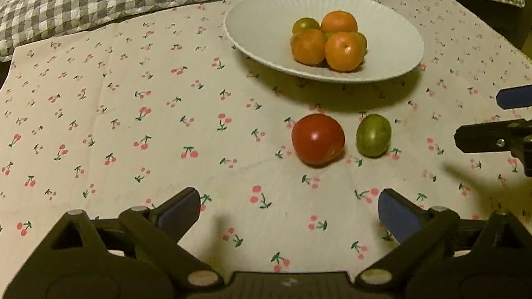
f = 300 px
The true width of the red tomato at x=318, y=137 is 1.4 inches.
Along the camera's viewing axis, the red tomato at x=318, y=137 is 7.8 inches out.
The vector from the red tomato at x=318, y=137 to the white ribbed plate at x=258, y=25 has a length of 6.8 inches.
